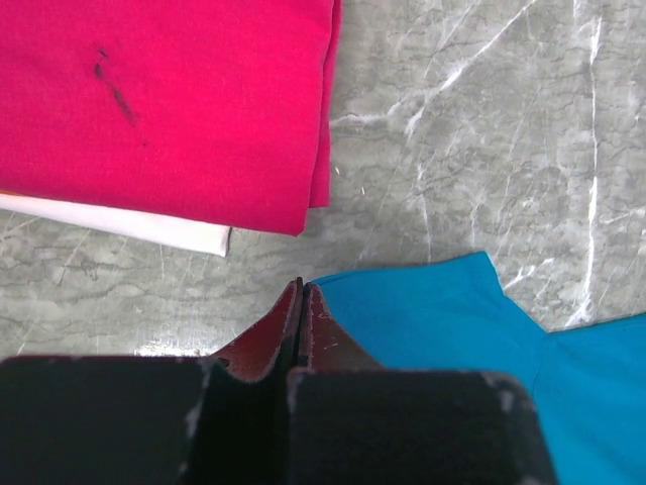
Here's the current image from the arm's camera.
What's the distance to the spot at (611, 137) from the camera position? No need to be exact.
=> 0.28 m
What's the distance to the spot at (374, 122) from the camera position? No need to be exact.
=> 0.26 m
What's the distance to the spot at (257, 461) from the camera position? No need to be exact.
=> 0.06 m
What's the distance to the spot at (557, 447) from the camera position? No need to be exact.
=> 0.28 m
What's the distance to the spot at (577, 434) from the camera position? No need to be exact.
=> 0.28 m
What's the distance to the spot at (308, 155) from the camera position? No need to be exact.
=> 0.19 m
